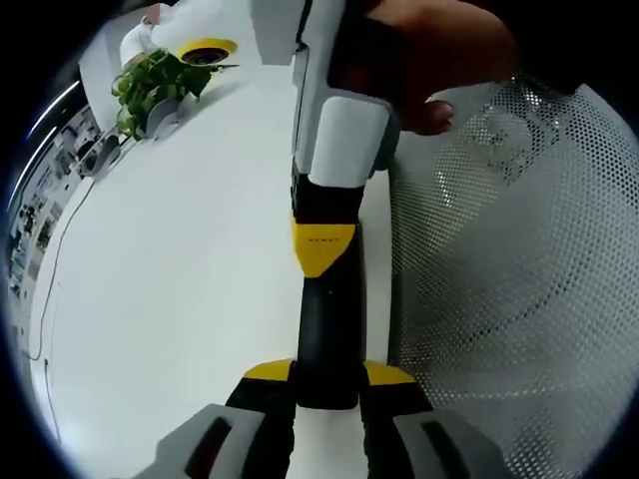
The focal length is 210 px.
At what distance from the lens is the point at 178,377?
10.8cm

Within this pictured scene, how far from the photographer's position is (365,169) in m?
0.058

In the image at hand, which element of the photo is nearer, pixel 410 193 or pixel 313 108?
pixel 313 108

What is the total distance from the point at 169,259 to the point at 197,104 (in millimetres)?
558

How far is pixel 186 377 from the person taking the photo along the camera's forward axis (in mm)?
109

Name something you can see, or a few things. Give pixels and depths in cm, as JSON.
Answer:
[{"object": "slim black remote", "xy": [326, 339], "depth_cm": 11.0}]

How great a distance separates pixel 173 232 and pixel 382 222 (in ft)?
0.670

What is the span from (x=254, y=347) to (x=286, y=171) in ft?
0.558

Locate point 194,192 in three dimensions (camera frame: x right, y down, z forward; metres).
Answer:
(-0.156, -0.074, 0.197)

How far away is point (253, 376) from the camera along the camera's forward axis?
74 millimetres

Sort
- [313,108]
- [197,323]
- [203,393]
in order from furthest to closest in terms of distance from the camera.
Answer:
[197,323], [203,393], [313,108]

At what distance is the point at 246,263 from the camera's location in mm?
153

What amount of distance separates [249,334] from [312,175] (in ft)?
0.373

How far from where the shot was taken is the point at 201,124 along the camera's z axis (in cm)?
30.1

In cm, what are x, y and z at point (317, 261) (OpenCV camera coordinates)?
(-0.6, 0.2, 9.6)

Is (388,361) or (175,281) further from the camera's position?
(175,281)

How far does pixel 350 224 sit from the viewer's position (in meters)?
0.083

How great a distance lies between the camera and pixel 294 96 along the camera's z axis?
332 mm
